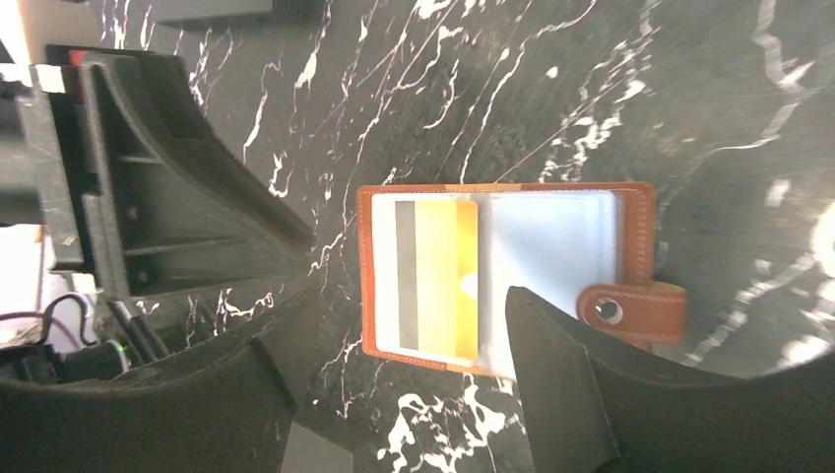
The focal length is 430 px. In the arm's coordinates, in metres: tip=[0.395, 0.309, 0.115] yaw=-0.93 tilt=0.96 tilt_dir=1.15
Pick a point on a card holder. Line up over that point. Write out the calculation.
Card holder: pixel (645, 303)
Where the gripper would land: (489, 266)
Gap right in the picture ≈ 0.071 m
Gap up in the picture ≈ -0.007 m
Picture right, in the arm's axes = (cos(yaw), sin(yaw)) = (cos(-0.93), sin(-0.93)) = (0.598, -0.802)
Picture up, in the arm's axes = (-sin(yaw), cos(yaw)) = (0.802, 0.598)
Move = gap right × picture right + gap up × picture up = 0.071 × (0.598, -0.802) + (-0.007) × (0.802, 0.598) = (0.037, -0.061) m
New position = tip + move = (0.395, 0.309) + (0.037, -0.061) = (0.432, 0.248) m
Distance to move = √(0.037² + (-0.061)²) = 0.071 m
Lined up to begin with (within 0.02 m)? 0.071 ≥ 0.02, so no
